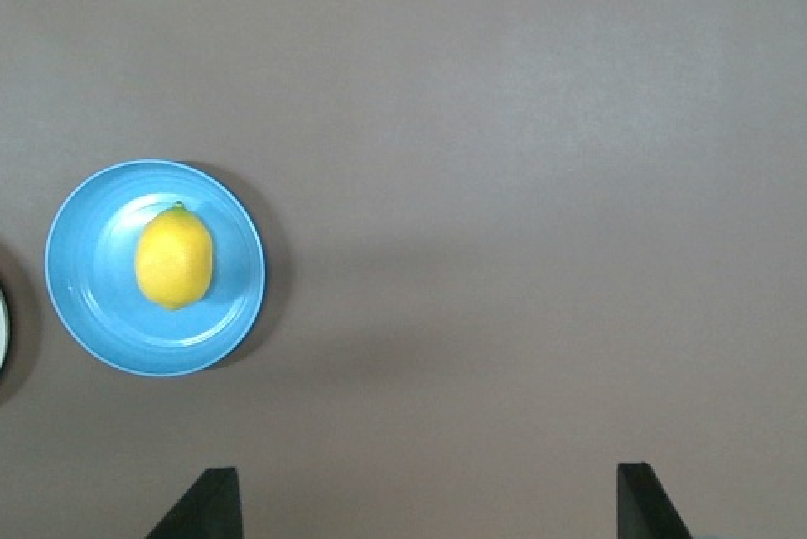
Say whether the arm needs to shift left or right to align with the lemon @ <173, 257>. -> left
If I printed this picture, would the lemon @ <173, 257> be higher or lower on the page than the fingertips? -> higher
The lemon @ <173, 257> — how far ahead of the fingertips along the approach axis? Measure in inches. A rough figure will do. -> ~15in
